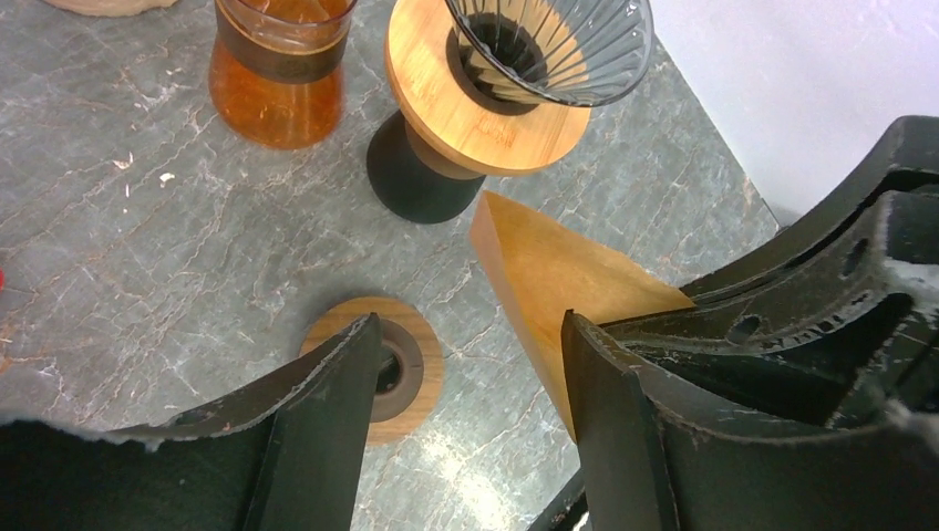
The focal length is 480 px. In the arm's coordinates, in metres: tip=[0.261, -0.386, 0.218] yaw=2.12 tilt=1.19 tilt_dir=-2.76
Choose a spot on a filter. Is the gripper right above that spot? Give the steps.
Filter: pixel (554, 270)
Where the gripper would land: (359, 367)
Error right in the picture ≈ 0.022 m
Error up in the picture ≈ 0.017 m
Picture right, in the arm's axes = (cos(yaw), sin(yaw)) = (cos(2.12), sin(2.12)) = (-0.522, 0.853)
Picture up, in the arm's axes = (-sin(yaw), cos(yaw)) = (-0.853, -0.522)
Move = error right × picture right + error up × picture up = 0.022 × (-0.522, 0.853) + 0.017 × (-0.853, -0.522) = (-0.026, 0.010) m
Target = tip + move = (0.261, -0.386) + (-0.026, 0.010) = (0.235, -0.376) m
Length of the move = √((-0.026)² + 0.010²) = 0.028 m
Lined up (within 0.02 m)? 0.028 ≥ 0.02, so no
